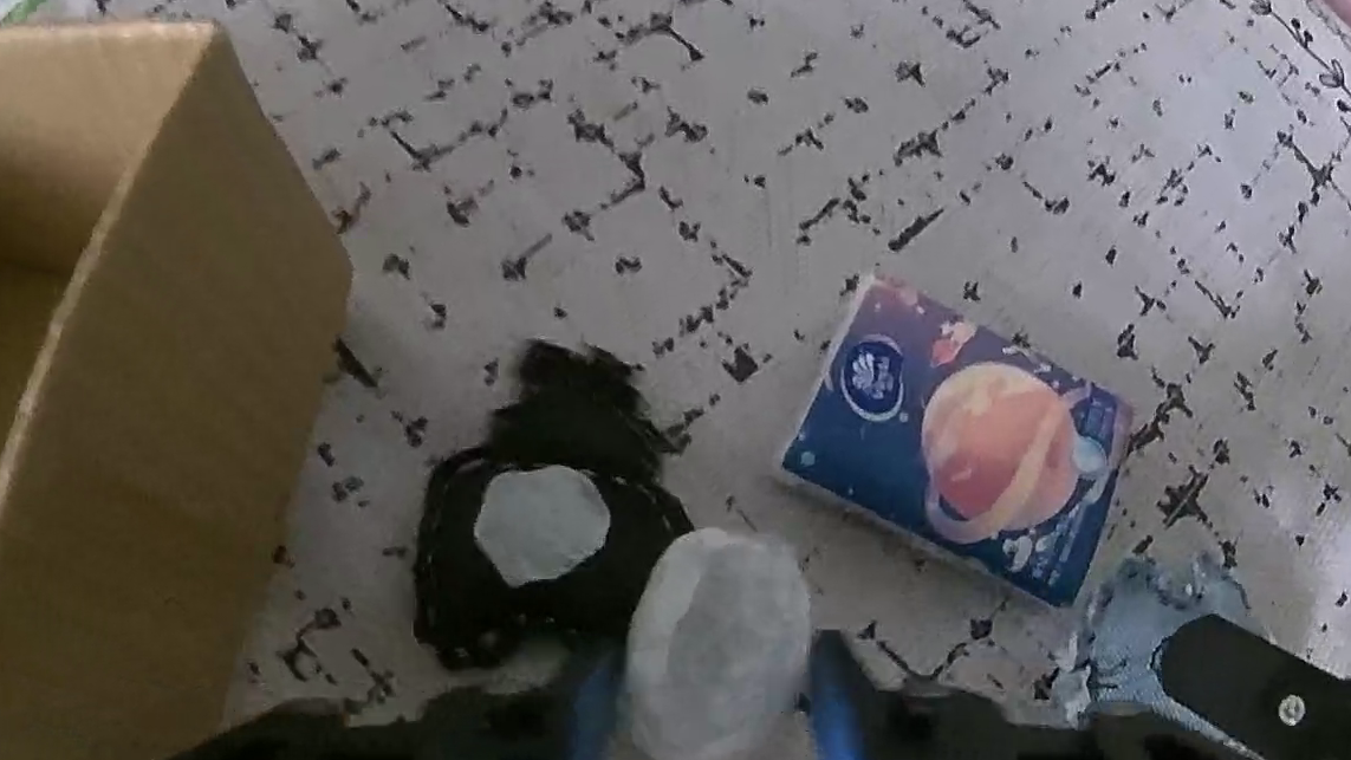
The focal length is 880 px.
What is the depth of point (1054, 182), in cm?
23.5
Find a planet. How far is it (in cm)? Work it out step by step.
Position in the image: (1006, 460)
Edges: (983, 364), (1028, 527)
Size in the image = sqrt((1028 - 983)^2 + (527 - 364)^2) = 169 px
True size: about 3.7 cm
Depth = focal length * true size / size in the image = 880 * 3.7 / 169 = 19.3 cm
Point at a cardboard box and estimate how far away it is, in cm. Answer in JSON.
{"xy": [53, 445], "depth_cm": 9.1}
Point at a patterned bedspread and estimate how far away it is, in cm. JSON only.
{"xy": [677, 23], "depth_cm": 23.8}
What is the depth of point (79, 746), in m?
0.099
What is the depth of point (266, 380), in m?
0.148
